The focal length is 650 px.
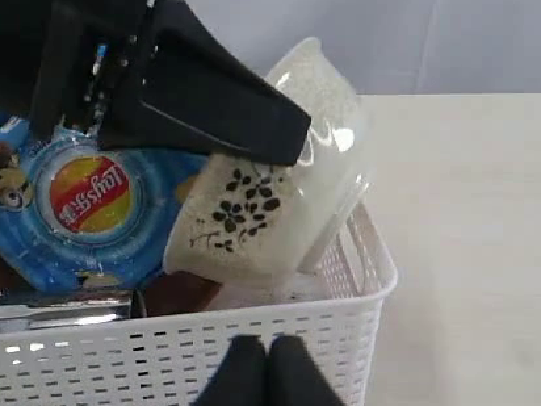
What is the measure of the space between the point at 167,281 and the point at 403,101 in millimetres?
398

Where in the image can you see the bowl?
(251, 213)

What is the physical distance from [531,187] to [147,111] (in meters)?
0.38

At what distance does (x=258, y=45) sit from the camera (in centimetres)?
100.4

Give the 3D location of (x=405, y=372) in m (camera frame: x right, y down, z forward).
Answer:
(0.073, 0.093, 0.355)

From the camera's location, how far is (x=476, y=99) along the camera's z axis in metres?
0.65

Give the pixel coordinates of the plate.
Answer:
(187, 292)

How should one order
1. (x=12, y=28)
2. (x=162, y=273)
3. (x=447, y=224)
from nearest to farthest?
1. (x=12, y=28)
2. (x=162, y=273)
3. (x=447, y=224)

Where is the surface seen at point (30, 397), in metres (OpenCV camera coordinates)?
(-0.106, 0.086, 0.282)

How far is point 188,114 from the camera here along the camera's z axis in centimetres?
22.0

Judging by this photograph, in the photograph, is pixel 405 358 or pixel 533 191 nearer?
pixel 405 358

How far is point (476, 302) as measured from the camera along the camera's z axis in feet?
1.31

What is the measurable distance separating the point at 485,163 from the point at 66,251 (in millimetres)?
359

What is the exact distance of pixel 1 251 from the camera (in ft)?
1.06

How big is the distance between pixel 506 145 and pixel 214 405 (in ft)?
1.73

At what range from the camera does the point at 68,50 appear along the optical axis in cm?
19.5

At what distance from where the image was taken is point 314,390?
93 mm

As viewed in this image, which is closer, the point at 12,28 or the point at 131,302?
the point at 12,28

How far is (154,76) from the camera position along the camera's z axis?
0.21 m
